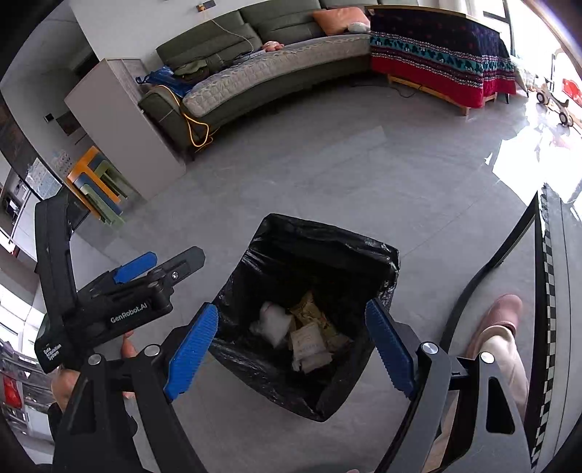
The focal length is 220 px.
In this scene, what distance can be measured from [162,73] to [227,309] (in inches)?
61.61

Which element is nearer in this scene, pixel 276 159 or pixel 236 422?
pixel 236 422

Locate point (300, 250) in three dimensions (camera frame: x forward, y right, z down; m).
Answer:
(0.531, 0.020, 0.013)

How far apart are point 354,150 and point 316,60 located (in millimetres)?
788

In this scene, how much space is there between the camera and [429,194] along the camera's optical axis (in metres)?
0.707

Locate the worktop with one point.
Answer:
(560,291)

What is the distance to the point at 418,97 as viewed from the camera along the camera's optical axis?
1.089m

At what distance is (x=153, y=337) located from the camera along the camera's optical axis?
2.349 feet

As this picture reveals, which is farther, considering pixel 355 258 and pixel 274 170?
pixel 274 170

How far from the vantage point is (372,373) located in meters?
0.473

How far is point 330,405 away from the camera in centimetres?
28.6

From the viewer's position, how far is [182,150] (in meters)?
1.290

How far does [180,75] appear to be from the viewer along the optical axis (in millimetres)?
1078

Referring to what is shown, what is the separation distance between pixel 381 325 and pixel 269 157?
1125 mm

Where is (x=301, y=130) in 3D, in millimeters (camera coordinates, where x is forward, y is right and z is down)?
(1155, 57, -648)

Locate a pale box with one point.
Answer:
(309,344)

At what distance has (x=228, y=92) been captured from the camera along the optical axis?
106.9 centimetres

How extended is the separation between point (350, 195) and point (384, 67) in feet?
3.964

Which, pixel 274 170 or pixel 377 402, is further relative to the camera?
pixel 274 170
